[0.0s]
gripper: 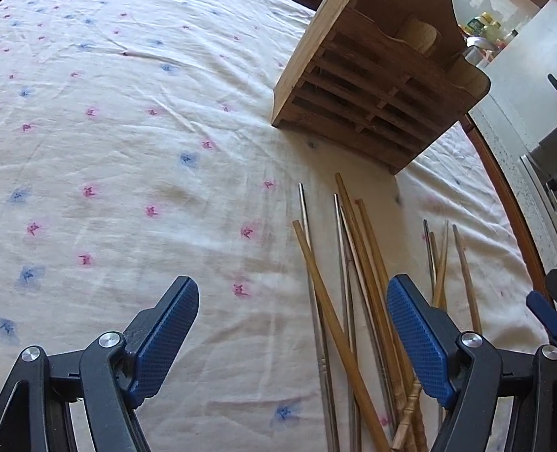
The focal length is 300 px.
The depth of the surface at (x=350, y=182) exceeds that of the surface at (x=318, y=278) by 0.064m.
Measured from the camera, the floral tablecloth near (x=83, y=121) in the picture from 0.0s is 0.160m away.
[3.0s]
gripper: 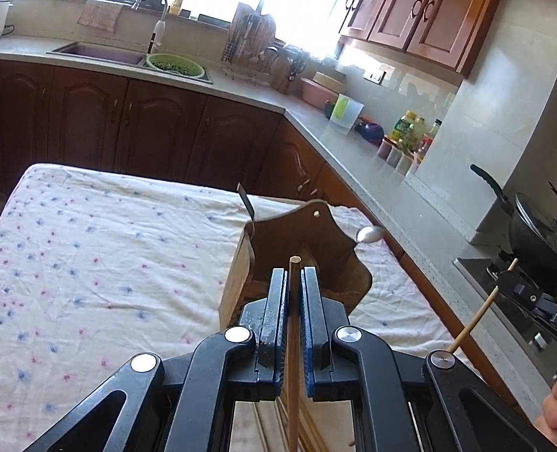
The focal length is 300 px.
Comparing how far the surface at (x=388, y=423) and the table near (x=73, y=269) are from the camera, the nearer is the surface at (x=388, y=423).
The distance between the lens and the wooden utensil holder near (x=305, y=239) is 0.349m.
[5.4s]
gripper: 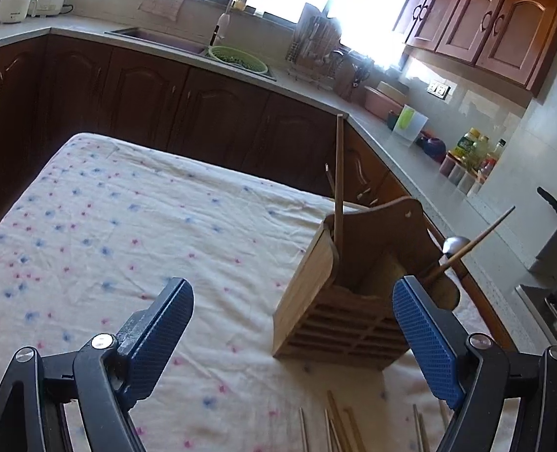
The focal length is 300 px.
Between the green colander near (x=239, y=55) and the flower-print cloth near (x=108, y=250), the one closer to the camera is the flower-print cloth.
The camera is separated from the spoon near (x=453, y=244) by 0.292m.
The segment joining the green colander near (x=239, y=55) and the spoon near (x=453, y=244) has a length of 1.382m.
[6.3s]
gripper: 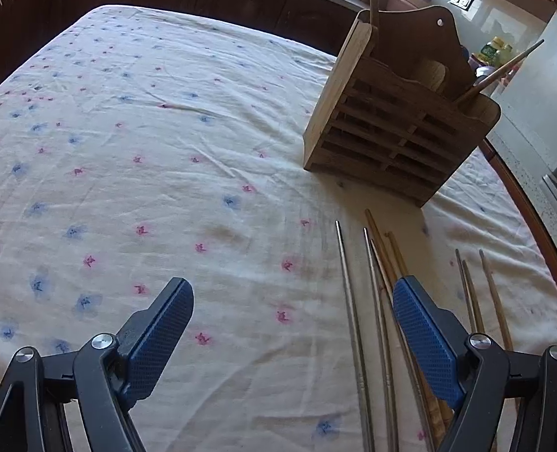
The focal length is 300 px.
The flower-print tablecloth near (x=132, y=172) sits 0.200m from the camera.
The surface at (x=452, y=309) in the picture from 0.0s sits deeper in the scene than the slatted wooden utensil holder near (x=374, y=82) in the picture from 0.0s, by 0.037m.
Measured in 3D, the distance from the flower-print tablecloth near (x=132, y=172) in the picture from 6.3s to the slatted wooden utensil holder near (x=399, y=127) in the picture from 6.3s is 0.214m.
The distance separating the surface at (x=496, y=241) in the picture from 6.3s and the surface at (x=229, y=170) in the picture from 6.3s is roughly 0.338m.
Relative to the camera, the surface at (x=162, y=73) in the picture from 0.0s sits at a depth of 0.212m.
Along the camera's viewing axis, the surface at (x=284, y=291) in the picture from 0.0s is 0.176m out.
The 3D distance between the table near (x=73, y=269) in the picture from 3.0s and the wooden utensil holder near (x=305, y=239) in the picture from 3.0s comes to 0.304m.
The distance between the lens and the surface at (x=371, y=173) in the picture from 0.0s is 0.272m.
